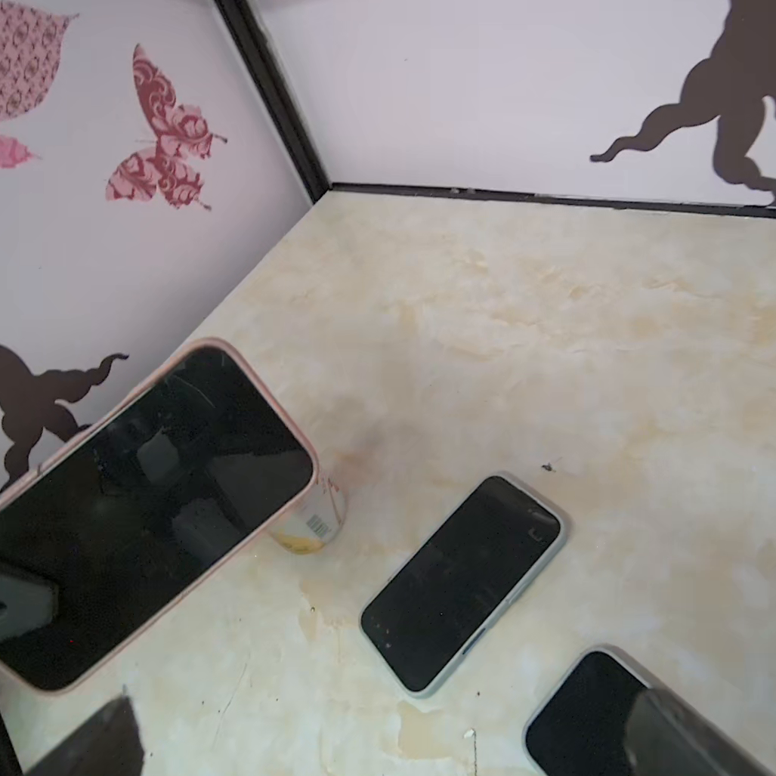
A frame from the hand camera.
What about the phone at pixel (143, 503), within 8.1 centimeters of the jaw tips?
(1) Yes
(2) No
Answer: 2
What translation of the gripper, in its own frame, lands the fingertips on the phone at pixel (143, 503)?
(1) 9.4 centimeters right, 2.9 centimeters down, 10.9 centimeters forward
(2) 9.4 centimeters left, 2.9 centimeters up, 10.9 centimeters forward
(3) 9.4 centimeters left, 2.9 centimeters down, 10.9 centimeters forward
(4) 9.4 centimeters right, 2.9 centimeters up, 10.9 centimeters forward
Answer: 3
